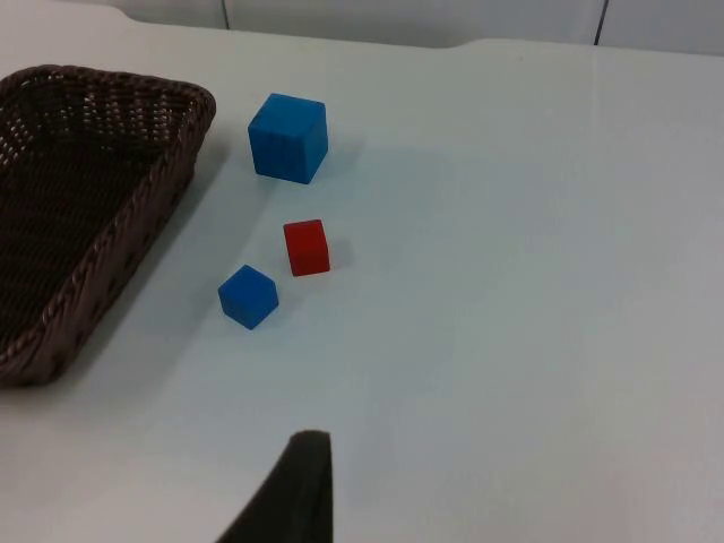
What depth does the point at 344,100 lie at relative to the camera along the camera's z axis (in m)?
0.674

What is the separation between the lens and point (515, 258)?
52.8 centimetres

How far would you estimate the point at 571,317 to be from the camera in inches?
19.22

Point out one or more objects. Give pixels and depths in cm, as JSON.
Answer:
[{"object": "basket", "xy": [147, 204], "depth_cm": 50.5}, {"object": "small blue block", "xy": [248, 296], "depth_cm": 47.7}, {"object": "red block", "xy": [306, 247], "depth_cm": 50.5}, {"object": "large blue block", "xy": [289, 137], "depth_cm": 55.9}]

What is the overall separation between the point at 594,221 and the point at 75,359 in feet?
1.322

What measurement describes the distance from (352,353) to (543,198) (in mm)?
218

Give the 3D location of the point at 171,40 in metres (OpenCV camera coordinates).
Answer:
(-0.207, -0.275, 0.762)

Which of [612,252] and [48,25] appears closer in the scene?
[612,252]

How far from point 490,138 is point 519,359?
0.243 metres

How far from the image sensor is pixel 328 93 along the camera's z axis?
68.2 centimetres

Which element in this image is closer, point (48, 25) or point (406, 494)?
point (406, 494)

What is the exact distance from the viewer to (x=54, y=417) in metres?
0.452

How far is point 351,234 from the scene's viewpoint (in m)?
0.553

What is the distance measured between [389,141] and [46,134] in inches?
12.07

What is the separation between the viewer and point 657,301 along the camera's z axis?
494 millimetres

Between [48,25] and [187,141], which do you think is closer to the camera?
[187,141]

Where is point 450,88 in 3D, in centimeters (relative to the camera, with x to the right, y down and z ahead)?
(8.8, -19.9, 67.9)

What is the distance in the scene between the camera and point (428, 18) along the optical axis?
0.747 metres
